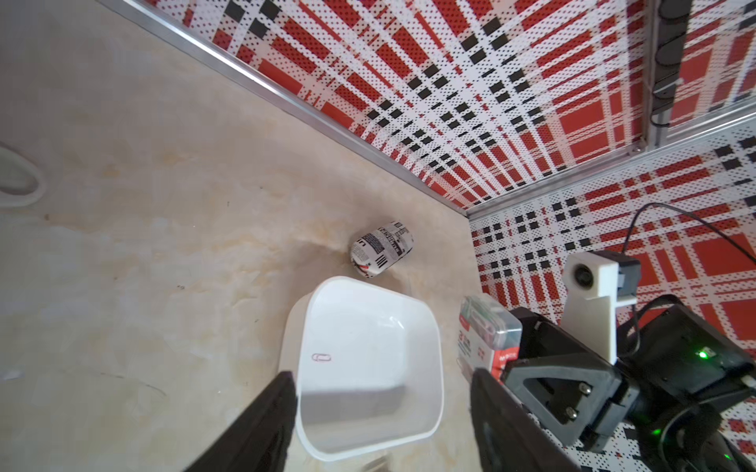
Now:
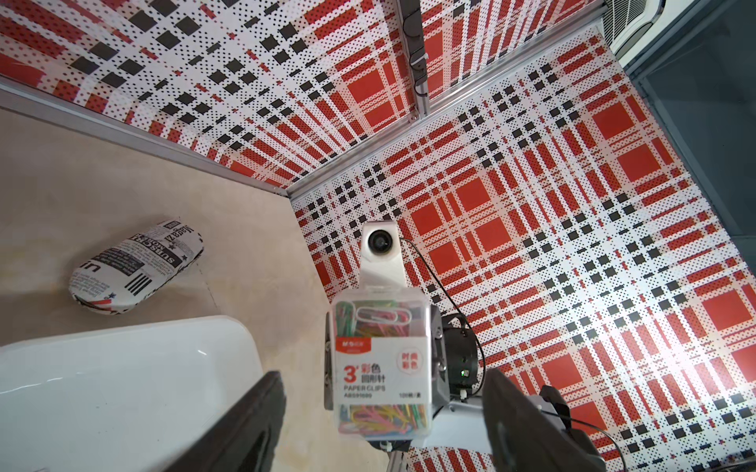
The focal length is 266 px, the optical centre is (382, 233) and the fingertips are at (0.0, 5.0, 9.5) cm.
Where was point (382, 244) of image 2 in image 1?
[587, 279]
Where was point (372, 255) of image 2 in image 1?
[576, 287]
